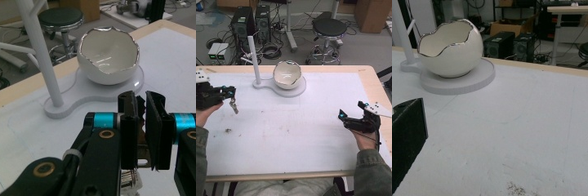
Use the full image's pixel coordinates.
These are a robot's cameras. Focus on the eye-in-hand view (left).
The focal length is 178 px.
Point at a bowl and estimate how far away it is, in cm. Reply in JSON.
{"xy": [109, 57], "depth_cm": 42.9}
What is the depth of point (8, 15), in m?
1.507
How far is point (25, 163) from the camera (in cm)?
28.1
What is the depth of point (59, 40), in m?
1.852
